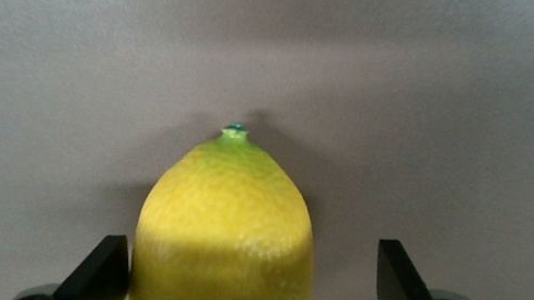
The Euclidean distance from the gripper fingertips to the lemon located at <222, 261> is 1.8 in.
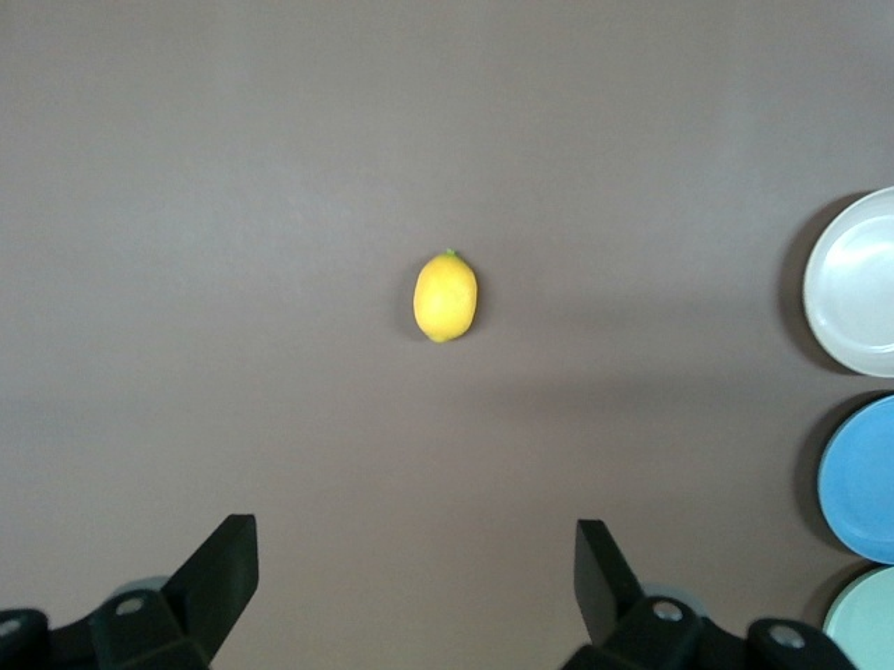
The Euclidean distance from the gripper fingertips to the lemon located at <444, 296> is 14.7 in.
